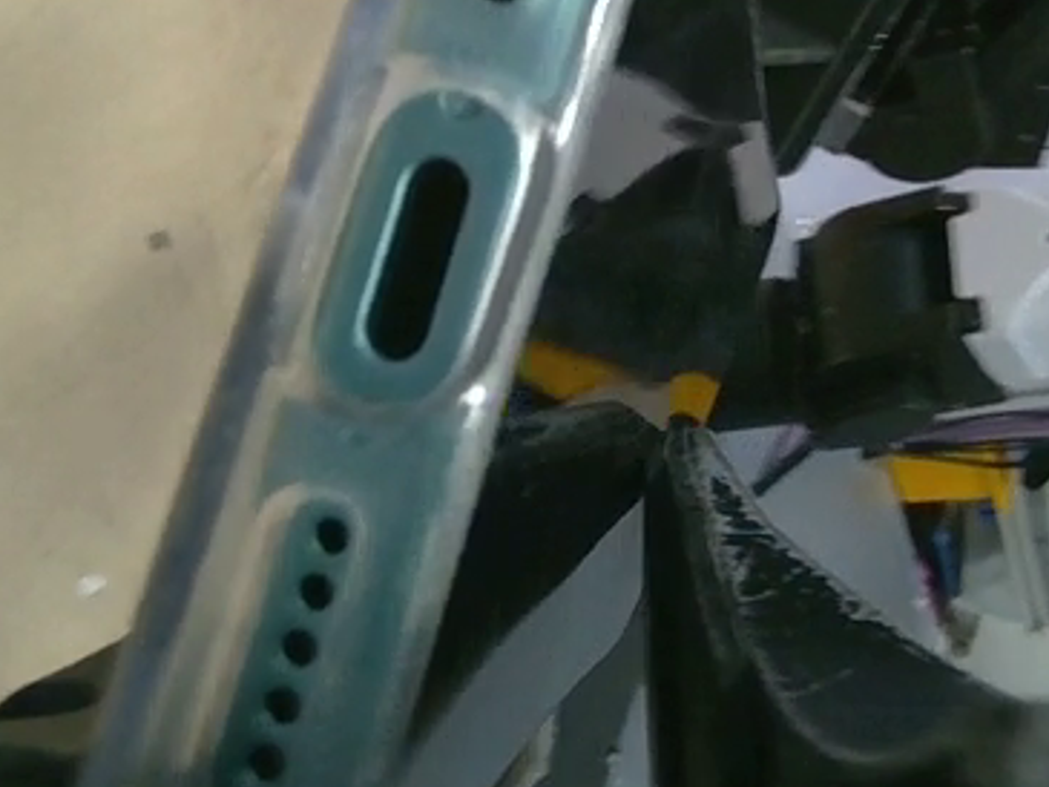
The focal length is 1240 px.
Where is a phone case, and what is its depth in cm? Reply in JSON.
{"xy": [452, 93], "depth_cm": 6.7}
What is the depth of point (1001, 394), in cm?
46.6
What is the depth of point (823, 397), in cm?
48.4
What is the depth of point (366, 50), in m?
0.067
